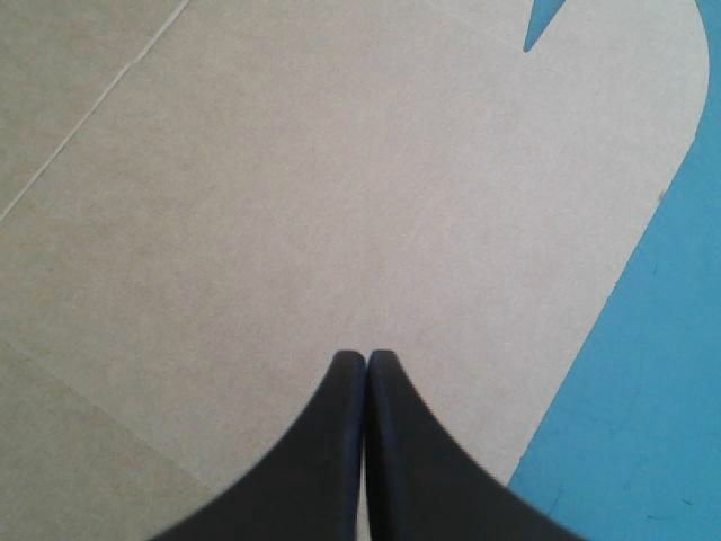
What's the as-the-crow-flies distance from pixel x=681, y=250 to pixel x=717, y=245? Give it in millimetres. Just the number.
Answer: 18
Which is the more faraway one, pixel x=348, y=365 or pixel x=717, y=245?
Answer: pixel x=717, y=245
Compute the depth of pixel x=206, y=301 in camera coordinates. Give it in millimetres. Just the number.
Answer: 280
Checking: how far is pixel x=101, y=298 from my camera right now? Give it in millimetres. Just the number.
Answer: 281
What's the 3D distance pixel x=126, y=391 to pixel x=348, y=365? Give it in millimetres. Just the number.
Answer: 201
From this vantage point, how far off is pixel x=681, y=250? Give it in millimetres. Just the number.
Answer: 281
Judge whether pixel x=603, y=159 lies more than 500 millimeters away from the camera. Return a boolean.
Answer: False
